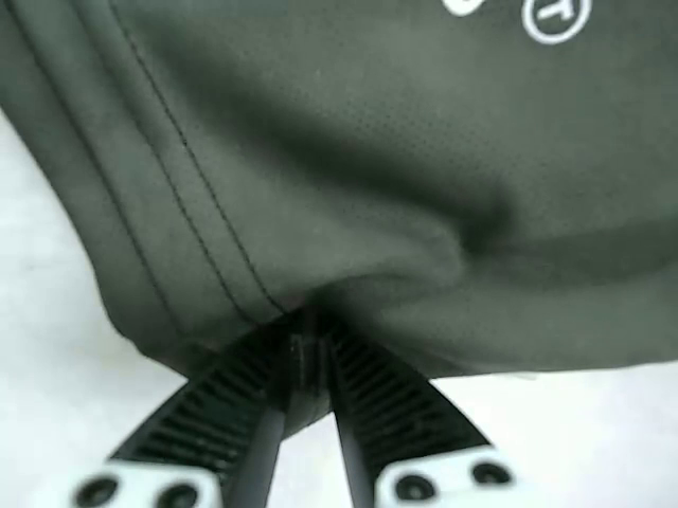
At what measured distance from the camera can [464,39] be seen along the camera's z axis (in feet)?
0.313

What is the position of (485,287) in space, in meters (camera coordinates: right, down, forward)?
(0.034, 0.007, 0.112)

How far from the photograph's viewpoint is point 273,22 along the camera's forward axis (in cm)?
9.2

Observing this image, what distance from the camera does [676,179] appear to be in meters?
0.102

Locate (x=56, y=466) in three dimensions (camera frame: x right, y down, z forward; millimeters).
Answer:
(-80, 60, 136)

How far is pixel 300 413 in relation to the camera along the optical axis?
11.8 centimetres

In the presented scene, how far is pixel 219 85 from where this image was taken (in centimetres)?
9.6

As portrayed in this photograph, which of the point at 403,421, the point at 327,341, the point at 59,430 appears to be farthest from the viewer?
the point at 59,430

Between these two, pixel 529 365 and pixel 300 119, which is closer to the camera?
pixel 300 119

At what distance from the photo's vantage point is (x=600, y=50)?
9.7cm

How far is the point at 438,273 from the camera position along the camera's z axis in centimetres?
10.9

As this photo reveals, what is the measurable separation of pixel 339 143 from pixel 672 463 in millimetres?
125

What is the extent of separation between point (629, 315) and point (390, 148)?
70mm

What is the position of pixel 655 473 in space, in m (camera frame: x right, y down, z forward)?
(0.087, 0.060, 0.131)

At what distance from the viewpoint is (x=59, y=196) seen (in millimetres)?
107

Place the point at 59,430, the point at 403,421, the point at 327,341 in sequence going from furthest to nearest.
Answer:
the point at 59,430, the point at 327,341, the point at 403,421

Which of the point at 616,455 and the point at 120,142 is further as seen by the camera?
the point at 616,455

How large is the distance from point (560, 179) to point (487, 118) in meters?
0.021

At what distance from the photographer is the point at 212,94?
0.098 metres

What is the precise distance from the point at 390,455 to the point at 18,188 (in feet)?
0.326

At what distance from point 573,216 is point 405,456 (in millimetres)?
63

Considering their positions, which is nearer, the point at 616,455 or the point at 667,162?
the point at 667,162
